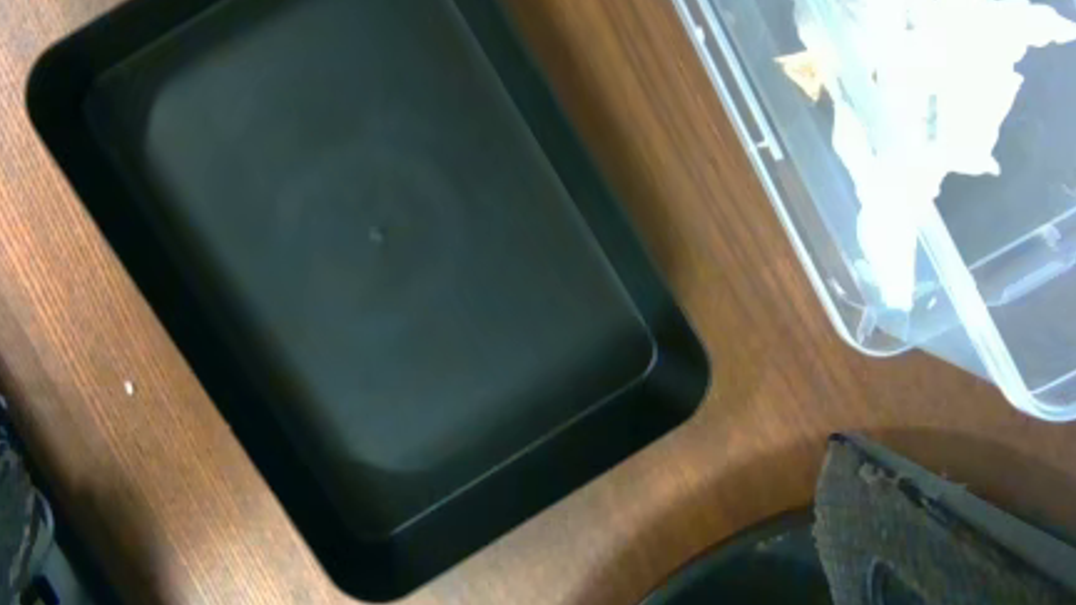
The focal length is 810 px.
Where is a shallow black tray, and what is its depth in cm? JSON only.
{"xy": [297, 120], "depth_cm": 36.2}
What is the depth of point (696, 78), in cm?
37.7
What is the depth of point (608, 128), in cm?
37.5
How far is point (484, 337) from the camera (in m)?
0.375
